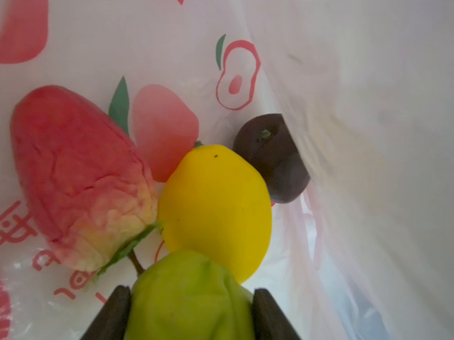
From the camera's view, does putting your hand on the left side of the dark purple fruit located at <263, 142> and pushing move the dark purple fruit located at <263, 142> toward the red fruit located at <164, 121>?

No.

To close the gap between the red fruit located at <164, 121> and the dark purple fruit located at <263, 142> by moving only the dark purple fruit located at <263, 142>, which way should the arm slide it in the image, right or left?

Left.

